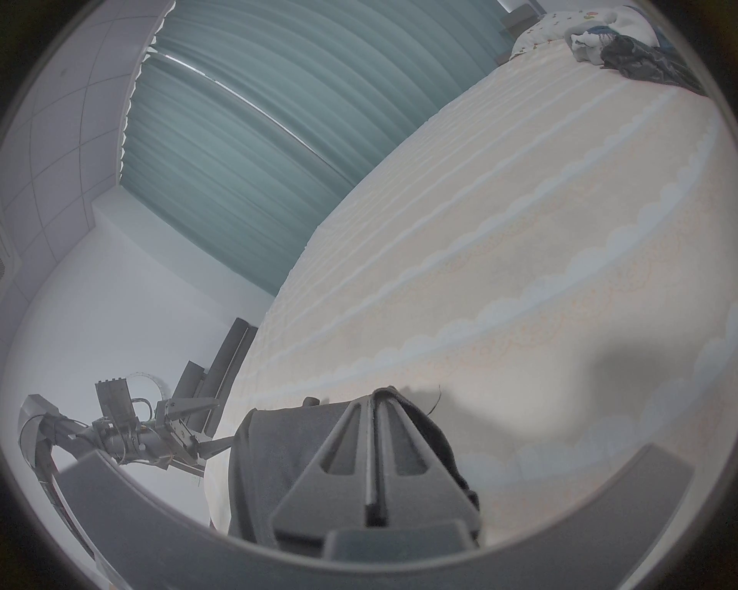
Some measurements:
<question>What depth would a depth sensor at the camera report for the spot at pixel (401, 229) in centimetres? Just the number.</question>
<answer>25.9</answer>
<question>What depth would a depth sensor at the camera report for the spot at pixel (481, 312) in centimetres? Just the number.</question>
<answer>11.0</answer>
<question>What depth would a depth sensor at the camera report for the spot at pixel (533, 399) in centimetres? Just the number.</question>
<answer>6.5</answer>
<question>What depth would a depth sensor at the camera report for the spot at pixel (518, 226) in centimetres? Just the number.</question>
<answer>11.7</answer>
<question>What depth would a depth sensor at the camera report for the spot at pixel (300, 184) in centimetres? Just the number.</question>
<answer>136.3</answer>
